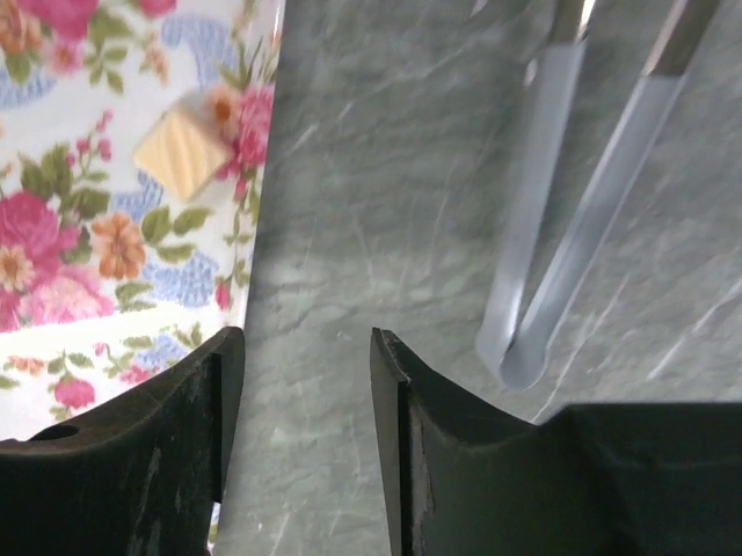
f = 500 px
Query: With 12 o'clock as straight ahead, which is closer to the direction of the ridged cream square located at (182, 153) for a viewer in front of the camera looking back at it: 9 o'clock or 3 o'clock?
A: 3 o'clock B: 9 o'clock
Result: A
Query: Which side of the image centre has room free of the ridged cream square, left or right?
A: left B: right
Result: B
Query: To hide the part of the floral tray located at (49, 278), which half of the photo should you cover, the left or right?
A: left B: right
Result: A
